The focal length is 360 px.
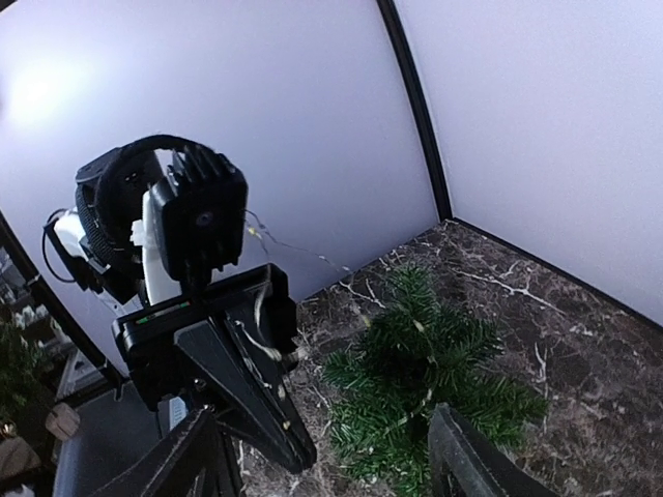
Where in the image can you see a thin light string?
(430, 385)

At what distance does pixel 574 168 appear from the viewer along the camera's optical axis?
0.502 meters

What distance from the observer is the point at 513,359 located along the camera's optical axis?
19.85 inches

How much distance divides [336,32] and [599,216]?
0.663m

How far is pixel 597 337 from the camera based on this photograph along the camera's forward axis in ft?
1.502

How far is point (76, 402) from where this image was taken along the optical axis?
2.553ft

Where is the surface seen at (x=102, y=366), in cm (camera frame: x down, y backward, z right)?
(29.9, -75.6, -56.3)

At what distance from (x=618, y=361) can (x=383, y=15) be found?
0.861 metres

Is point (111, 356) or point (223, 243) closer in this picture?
point (223, 243)

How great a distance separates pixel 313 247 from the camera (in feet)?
2.878

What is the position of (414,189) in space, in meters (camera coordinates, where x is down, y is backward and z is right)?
(-0.160, -0.928, 0.250)

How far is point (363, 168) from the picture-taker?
85.0 centimetres

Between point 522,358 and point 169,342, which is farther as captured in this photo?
point 522,358

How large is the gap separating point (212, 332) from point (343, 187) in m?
0.727

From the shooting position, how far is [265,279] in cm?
19.8

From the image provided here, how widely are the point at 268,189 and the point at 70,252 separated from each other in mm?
459

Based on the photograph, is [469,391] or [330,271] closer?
[469,391]

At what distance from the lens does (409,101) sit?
0.830 meters
